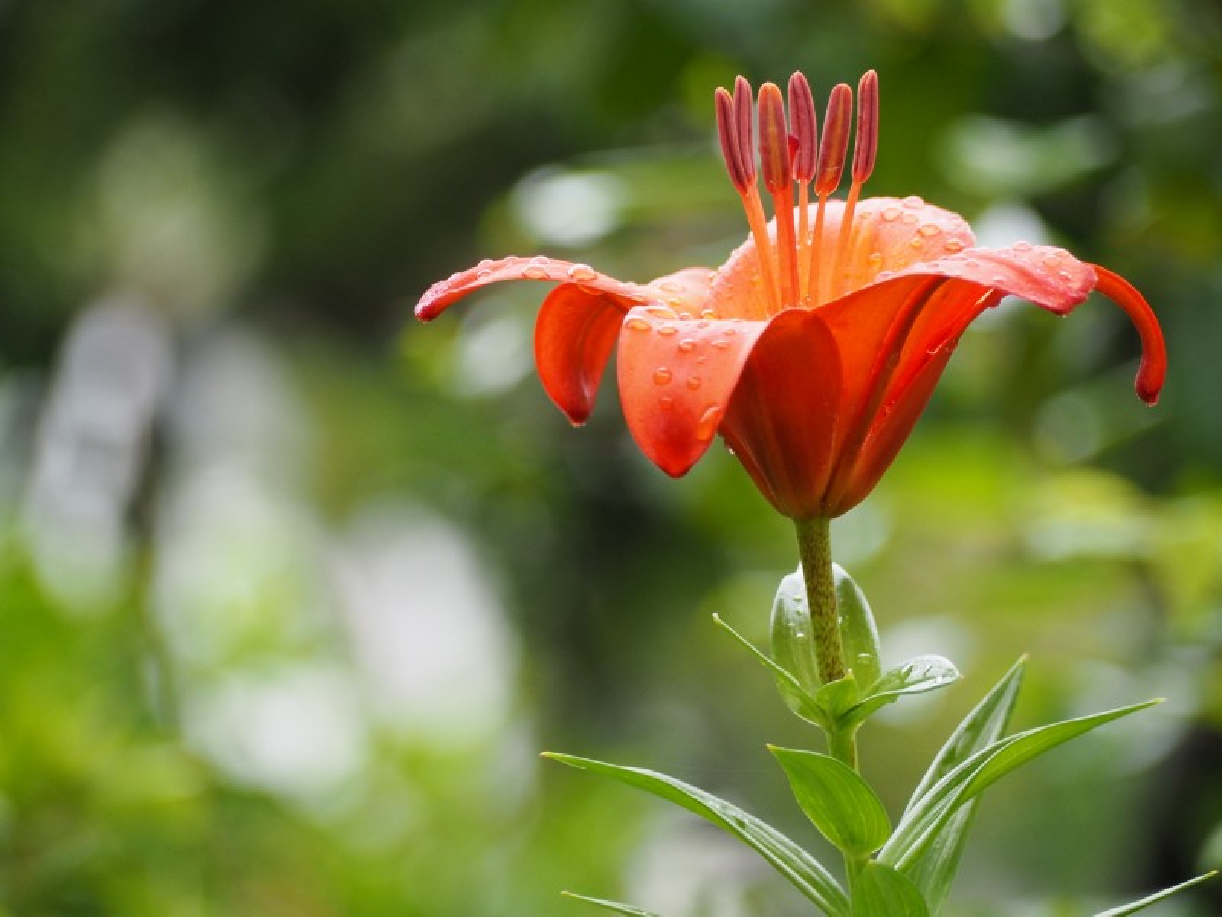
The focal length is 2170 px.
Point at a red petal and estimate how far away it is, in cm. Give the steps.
Position in the image: (523, 271)
Edge pixels: (425, 292), (648, 292)
Span in the image = 648 − 425 = 223 px
Physical span ≈ 3.7 cm
Depth = focal length × physical span ÷ span in the image = 2170 × 3.7 ÷ 223 = 36.0 cm
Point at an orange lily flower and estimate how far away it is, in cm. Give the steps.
Position in the image: (795, 317)
Edge pixels: (422, 317), (1125, 280)
Span in the image = √((1125 − 422)² + (317 − 280)²) = 704 px
Physical span ≈ 11.5 cm
Depth = focal length × physical span ÷ span in the image = 2170 × 11.5 ÷ 704 = 35.4 cm
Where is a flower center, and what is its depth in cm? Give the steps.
Position in the image: (801, 171)
Edge pixels: (798, 74), (798, 303)
Span in the image = 303 − 74 = 229 px
Physical span ≈ 4.1 cm
Depth = focal length × physical span ÷ span in the image = 2170 × 4.1 ÷ 229 = 38.9 cm
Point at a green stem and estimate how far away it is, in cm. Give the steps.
Position in the image: (825, 621)
Edge pixels: (810, 520), (853, 767)
Span in the image = √((853 − 810)² + (767 − 520)²) = 251 px
Physical span ≈ 4.1 cm
Depth = focal length × physical span ÷ span in the image = 2170 × 4.1 ÷ 251 = 35.4 cm
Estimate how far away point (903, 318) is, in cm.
34.7
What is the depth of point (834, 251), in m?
0.402
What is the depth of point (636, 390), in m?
0.328
